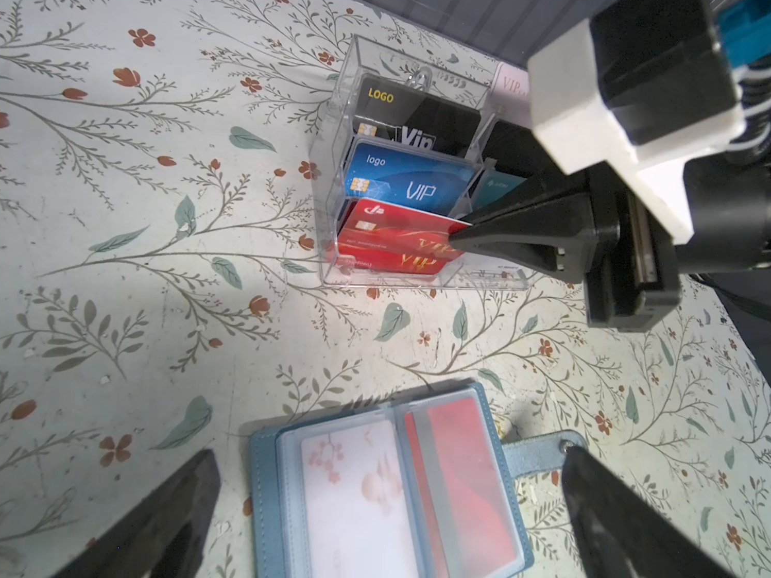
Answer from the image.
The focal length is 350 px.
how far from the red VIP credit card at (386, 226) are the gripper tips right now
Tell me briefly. 14.3 cm in a straight line.
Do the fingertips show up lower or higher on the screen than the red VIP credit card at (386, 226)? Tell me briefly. In the image, the fingertips appear lower than the red VIP credit card at (386, 226).
